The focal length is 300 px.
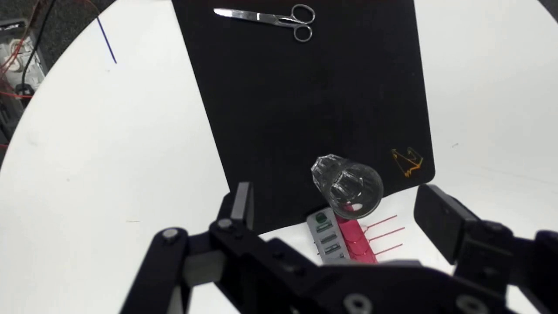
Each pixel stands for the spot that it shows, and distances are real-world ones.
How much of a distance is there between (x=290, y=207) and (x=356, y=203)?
0.449ft

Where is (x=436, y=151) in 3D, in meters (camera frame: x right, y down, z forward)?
(0.299, -0.010, 0.551)

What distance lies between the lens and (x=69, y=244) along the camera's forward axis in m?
0.476

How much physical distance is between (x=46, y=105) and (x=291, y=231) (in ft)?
1.406

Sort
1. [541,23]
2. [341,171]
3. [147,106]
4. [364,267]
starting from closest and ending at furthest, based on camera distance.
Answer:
[364,267]
[341,171]
[147,106]
[541,23]

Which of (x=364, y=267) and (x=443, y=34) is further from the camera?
(x=443, y=34)

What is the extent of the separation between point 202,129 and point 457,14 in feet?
1.528

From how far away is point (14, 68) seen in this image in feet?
3.616

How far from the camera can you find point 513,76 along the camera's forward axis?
21.46 inches

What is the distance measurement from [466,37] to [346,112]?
245 mm

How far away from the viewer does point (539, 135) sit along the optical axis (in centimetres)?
58.3

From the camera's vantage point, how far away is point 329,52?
0.479 metres

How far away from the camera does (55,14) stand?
41.76 inches

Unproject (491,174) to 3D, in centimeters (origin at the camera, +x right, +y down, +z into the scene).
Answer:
(42.4, 3.4, 58.2)

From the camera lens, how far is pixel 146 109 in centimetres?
45.5

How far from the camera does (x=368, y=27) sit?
480 millimetres

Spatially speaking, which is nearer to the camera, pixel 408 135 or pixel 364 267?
pixel 364 267

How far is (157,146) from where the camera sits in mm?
467

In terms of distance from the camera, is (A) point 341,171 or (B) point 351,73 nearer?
(A) point 341,171

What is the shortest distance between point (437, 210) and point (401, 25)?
1.456 ft

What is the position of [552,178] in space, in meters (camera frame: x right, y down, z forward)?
(0.568, 0.045, 0.610)

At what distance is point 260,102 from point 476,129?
1.335 feet

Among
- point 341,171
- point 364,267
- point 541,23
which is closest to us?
point 364,267
